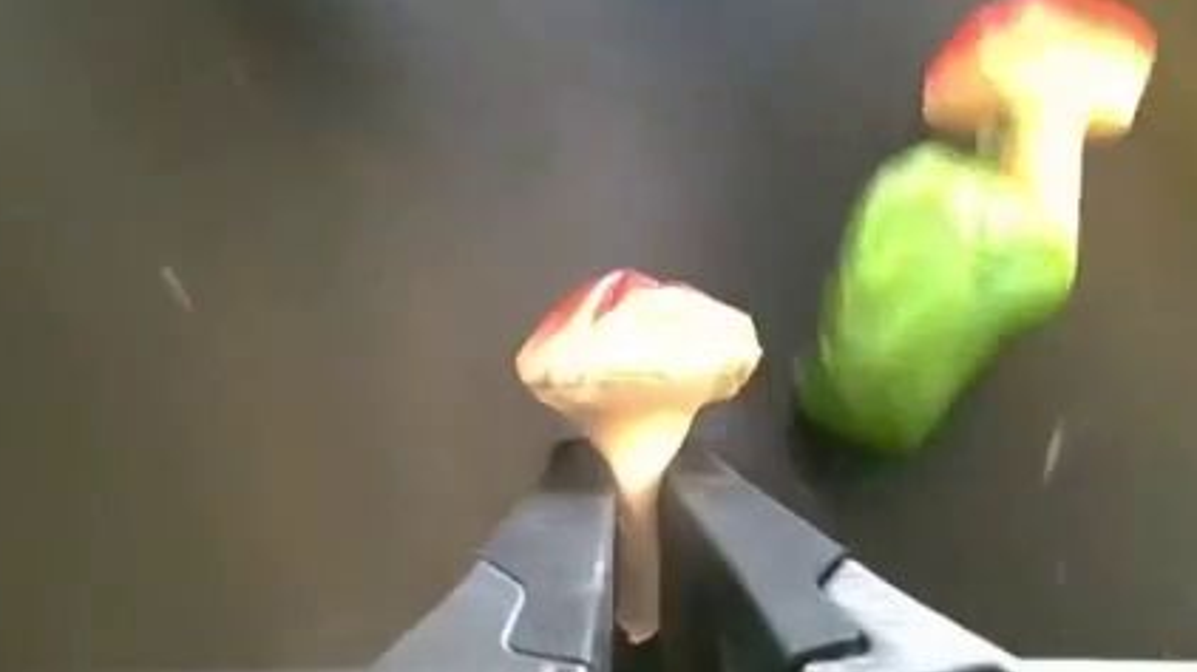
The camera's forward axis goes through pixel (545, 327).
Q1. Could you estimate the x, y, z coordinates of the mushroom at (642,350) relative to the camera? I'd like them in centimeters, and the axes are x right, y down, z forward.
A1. (0.9, 0.2, 10.4)

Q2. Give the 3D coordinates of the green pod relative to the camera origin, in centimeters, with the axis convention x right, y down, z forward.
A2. (4.8, -0.6, 11.5)

